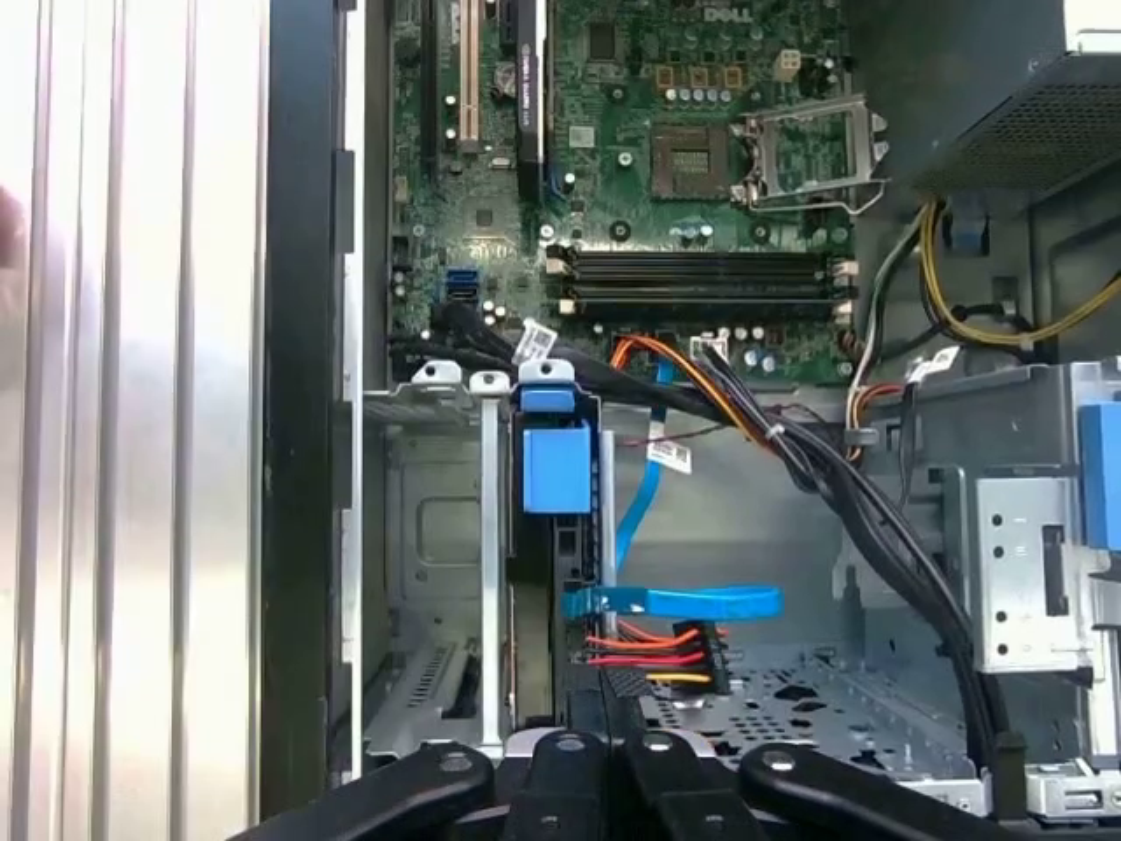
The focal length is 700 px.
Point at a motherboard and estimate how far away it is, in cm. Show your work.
Position in the image: (613, 167)
Edge pixels: (395, 188), (835, 192)
Size in the image = √((835 - 395)² + (192 - 188)²) = 440 px
Actual size ≈ 23.0 cm
Distance from the camera = focal length · actual size / size in the image = 700 · 23.0 / 440 = 36.6 cm
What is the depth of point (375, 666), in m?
0.311
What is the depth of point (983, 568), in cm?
21.6
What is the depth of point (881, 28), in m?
0.350
